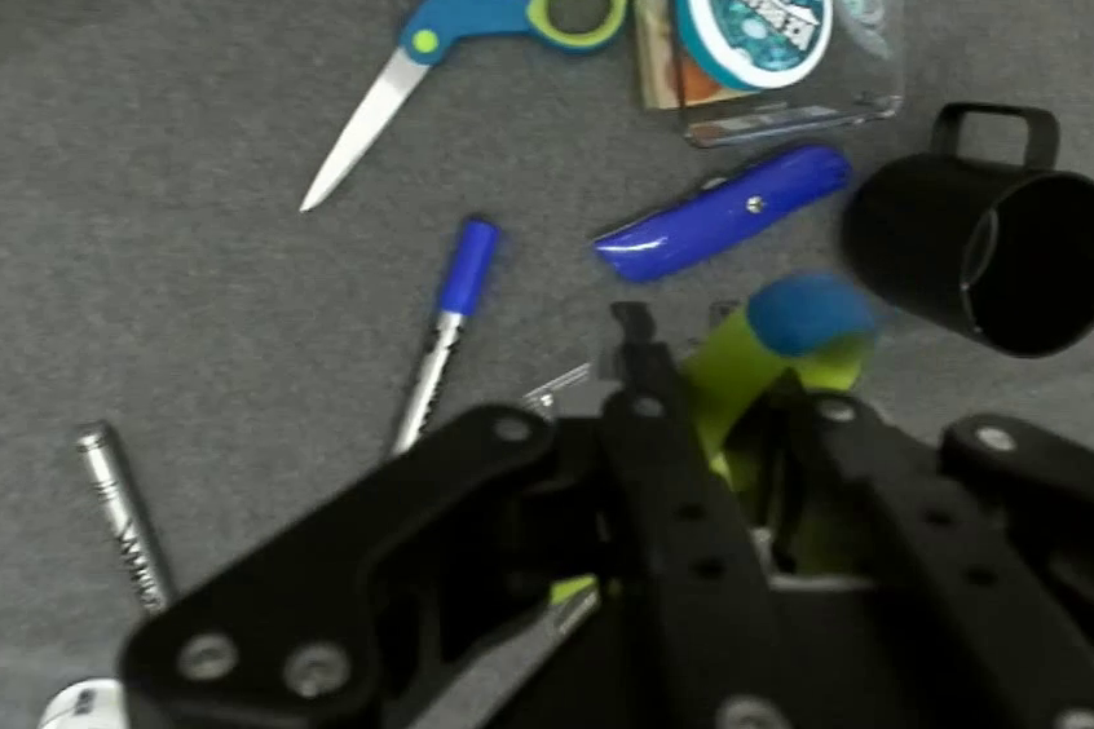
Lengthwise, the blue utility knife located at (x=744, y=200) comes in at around 0.13 metres.
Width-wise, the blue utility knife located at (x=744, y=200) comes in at 0.03 metres.
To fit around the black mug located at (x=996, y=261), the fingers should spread 0.11 metres.
